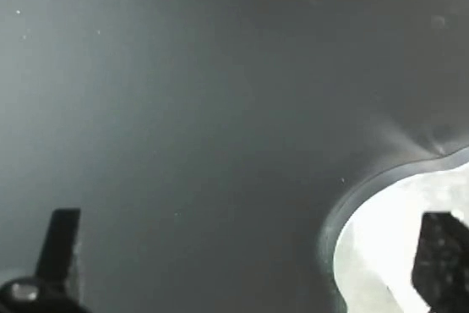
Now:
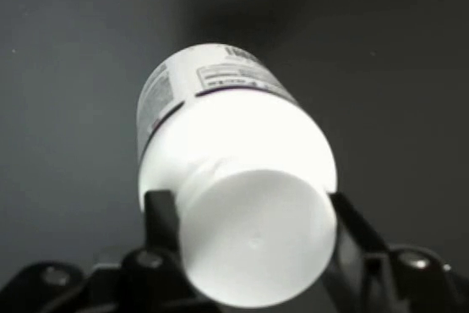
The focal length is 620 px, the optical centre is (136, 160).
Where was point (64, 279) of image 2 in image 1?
on the gripper
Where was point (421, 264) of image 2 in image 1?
on the gripper
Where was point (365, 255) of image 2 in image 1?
on the gripper
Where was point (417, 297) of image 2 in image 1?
on the gripper
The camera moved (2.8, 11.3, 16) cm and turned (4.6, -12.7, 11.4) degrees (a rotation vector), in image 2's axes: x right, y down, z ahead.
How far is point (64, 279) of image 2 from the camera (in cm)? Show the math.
Same point in image 1: it moves with the camera, so can't triangulate
Depth by eye ≈ 11.6 cm
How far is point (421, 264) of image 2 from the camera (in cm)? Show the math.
Same point in image 1: it moves with the camera, so can't triangulate
Depth by eye ≈ 12.4 cm
